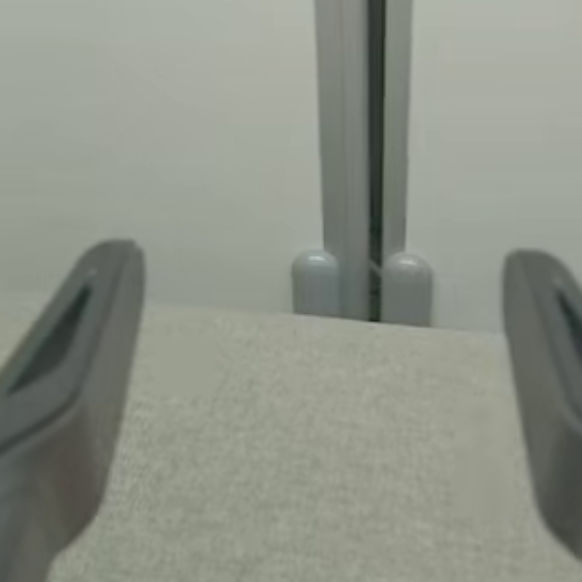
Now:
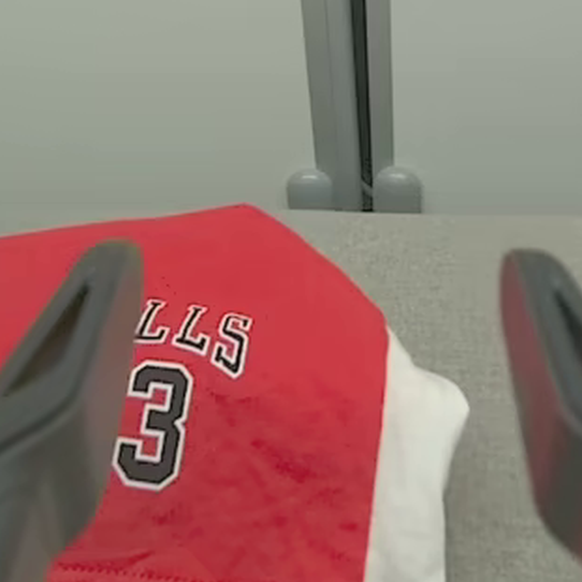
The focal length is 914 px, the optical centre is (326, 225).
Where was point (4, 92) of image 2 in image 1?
[4, 151]
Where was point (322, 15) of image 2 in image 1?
[339, 93]
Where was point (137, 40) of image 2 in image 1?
[145, 106]
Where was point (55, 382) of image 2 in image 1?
on the gripper
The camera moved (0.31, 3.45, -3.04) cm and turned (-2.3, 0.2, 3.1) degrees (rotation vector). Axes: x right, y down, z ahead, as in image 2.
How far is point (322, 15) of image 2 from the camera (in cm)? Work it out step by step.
In image 1: (339, 93)
Lens distortion: small
Corrected for the turn = (339, 93) rotated by (2.3, -0.2, -3.1) degrees = (328, 55)
Parallax in y = 55 − 15 = 40 px
Pixels from centre = 55 − 225 = -170 px
Depth = (focal length × move down − pixels from centre × move ahead) ÷ parallax = (914 × 3.45 − (-170) × (-3.04)) ÷ 40 = (3153.3 − 516.8) ÷ 40 = 2636.5 ÷ 40 = 65.9 cm
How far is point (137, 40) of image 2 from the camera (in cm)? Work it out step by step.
In image 1: (145, 106)
Lens distortion: small
Corrected for the turn = (145, 106) rotated by (2.3, -0.2, -3.1) degrees = (133, 79)
Parallax in y = 79 − 40 = 39 px
Pixels from centre = 79 − 225 = -146 px
Depth = (focal length × move down − pixels from centre × move ahead) ÷ parallax = (914 × 3.45 − (-146) × (-3.04)) ÷ 39 = (3153.3 − 443.84) ÷ 39 = 2709.46 ÷ 39 = 69.5 cm
